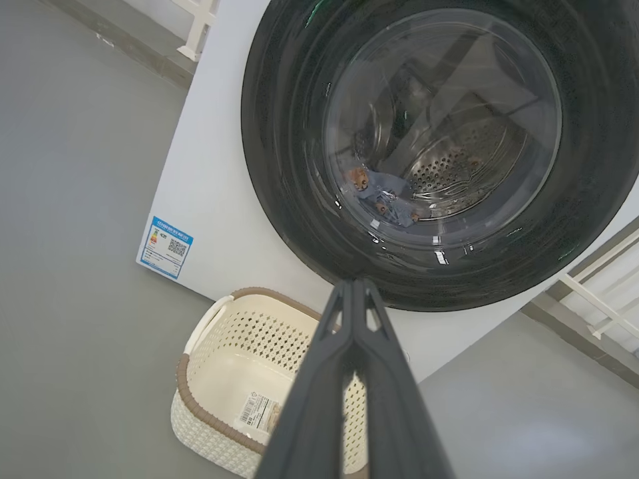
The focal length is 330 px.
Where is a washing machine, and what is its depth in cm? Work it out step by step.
Pixel: (425, 144)
Edge pixels: (200, 62), (622, 227)
Apparent size = √((622 − 200)² + (227 − 62)²) = 453 px
Actual size ≈ 57.9 cm
Depth = focal length × actual size ÷ apparent size = 330 × 57.9 ÷ 453 = 42.2 cm
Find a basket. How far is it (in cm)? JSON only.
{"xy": [249, 338], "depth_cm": 53.4}
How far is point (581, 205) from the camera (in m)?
0.391
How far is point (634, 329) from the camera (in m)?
1.256
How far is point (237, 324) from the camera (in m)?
0.514
